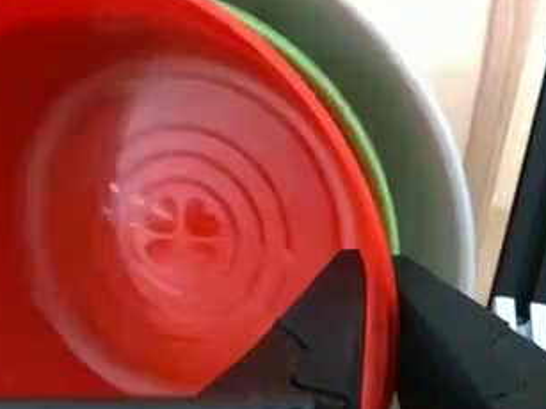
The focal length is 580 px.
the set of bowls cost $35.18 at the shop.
Operator: distance between the cream bowl at (431,134) and the surface at (420,372), in cm?
Robot: Close to 5.8 centimeters.
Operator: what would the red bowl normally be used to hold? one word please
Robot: food
Operator: In terms of distance to the camera, which is greater: the surface at (459,121) or the surface at (214,15)?
Robot: The farther one is the surface at (459,121).
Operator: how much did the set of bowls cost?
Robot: the set cost $35.18.
Operator: Guess how far the cream bowl at (431,134) is from the lens. Answer in cm.
Robot: 12.0 centimeters.
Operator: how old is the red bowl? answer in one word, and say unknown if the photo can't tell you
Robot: unknown
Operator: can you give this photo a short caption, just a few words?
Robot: gripper at a stack of colorful bowls
